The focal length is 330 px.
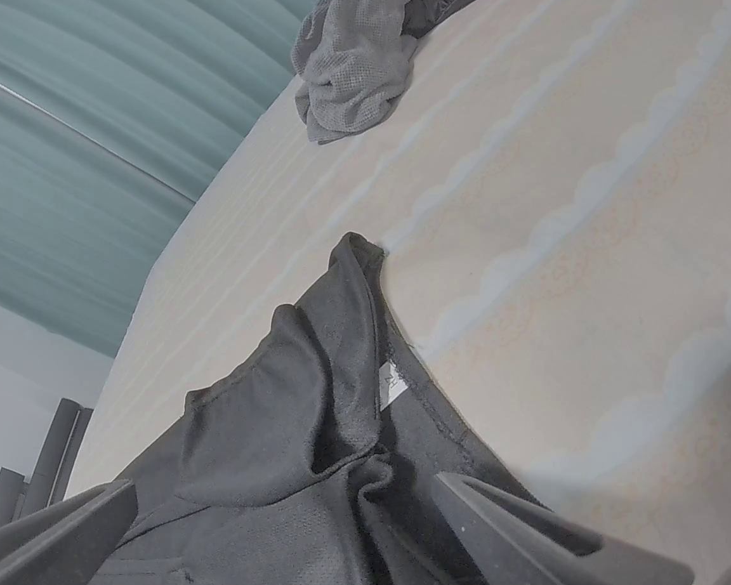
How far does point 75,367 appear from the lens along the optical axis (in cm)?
176.9

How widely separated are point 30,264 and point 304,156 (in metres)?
2.21

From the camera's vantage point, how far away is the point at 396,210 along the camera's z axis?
21.9 cm

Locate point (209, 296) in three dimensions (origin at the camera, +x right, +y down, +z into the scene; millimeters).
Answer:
(-211, 4, 412)

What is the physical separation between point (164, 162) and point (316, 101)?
1.44 metres

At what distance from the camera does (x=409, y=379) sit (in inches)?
5.77

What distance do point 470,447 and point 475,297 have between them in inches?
2.50

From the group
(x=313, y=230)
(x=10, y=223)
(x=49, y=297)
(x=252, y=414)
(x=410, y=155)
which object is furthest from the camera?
(x=49, y=297)

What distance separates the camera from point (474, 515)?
7.2cm

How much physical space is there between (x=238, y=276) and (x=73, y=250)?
1895 mm

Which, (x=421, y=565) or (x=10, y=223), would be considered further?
(x=10, y=223)

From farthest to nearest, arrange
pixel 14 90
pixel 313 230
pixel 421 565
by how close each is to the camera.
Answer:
1. pixel 14 90
2. pixel 313 230
3. pixel 421 565

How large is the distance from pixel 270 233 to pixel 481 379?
0.983 ft

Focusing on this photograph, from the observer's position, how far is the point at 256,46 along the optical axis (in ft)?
3.87

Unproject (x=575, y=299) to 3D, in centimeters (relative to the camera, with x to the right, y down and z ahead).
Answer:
(7.8, 0.1, 11.7)

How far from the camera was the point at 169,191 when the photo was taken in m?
1.43

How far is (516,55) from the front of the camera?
0.683 feet

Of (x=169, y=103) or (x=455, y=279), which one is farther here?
(x=169, y=103)

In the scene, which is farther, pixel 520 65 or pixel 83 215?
pixel 83 215

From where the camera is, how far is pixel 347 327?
17.8 centimetres

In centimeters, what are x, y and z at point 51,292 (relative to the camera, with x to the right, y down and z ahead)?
(-205.7, -4.1, 153.9)

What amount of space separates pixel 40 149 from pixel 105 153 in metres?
0.38

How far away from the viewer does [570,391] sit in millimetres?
102
